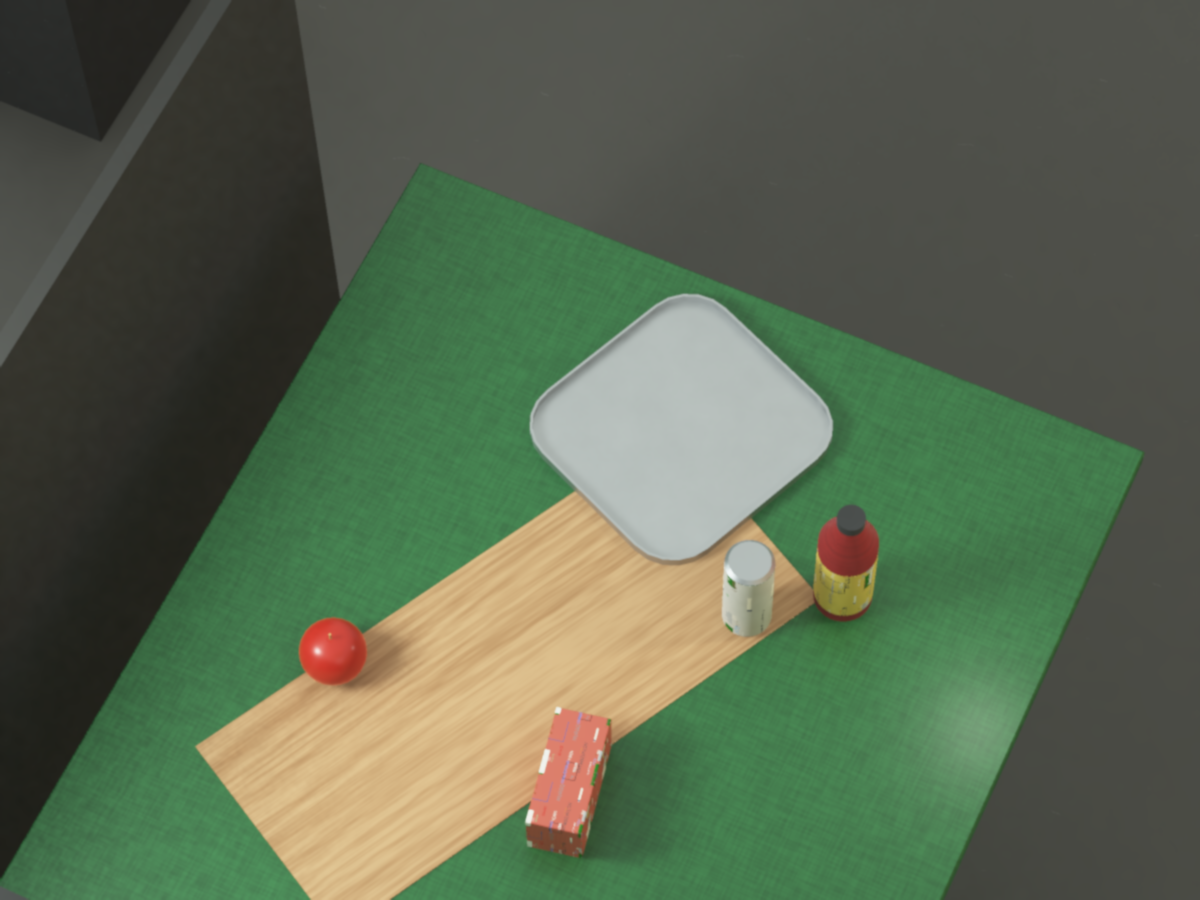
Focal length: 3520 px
Input: Find the distance between the can at pixel column 748, row 588 and the camera. (in m)
Output: 3.6 m
Input: Find the distance between the bottle at pixel column 846, row 565 and the camera. (in m)
Output: 3.6 m
Input: Find the distance between the box at pixel column 569, row 782 and the camera. (in m)
Output: 3.6 m
Input: Find the distance between the tray at pixel column 681, row 429 and the camera. (in m)
Output: 3.9 m
Input: Find the distance between the spot at column 866, row 586 and the camera. (in m)
Output: 3.7 m
Input: Find the distance between the spot at column 1050, row 603 and the camera. (in m)
Output: 3.8 m
Input: Give me the depth of the spot at column 580, row 829. (in m)
Output: 3.6 m
Input: What's the camera's distance to the spot at column 842, row 591 in m?
Output: 3.7 m
